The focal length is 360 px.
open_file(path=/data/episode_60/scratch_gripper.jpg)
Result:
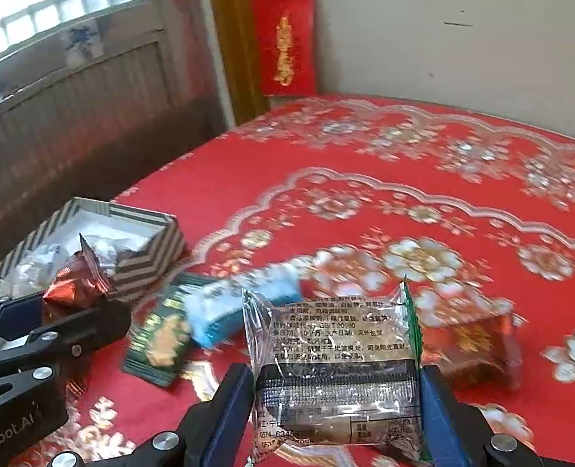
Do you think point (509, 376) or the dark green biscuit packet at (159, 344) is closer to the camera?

Point (509, 376).

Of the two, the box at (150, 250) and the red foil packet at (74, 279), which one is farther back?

The box.

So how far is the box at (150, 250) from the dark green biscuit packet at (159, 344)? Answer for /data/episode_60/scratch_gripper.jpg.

9.0 cm.

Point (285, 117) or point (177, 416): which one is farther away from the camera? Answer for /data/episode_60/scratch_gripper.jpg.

Point (285, 117).

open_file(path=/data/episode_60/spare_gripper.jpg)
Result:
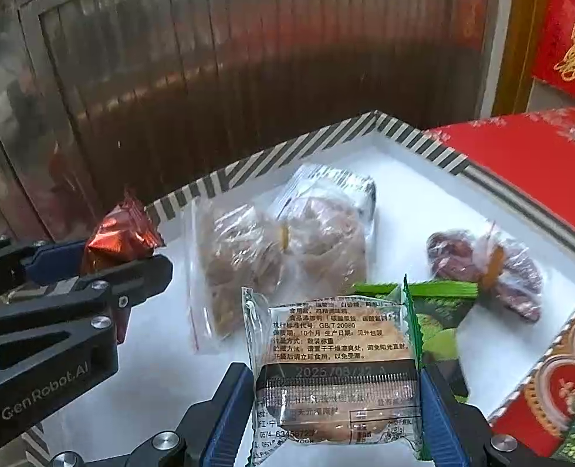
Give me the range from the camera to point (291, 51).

45.3 cm.

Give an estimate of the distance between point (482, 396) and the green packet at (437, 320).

5.0 cm.

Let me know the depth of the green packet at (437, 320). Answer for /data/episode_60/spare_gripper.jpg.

14.4 cm.

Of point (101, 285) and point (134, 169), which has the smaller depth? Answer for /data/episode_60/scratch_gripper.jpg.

Point (101, 285).

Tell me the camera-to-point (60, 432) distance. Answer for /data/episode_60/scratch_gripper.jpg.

19.0 cm.

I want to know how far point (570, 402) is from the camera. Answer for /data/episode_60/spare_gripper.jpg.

13.2 cm.

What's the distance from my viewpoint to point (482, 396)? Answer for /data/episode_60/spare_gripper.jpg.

14.4 cm.

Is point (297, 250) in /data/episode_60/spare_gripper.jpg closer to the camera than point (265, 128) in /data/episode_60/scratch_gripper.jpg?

Yes.

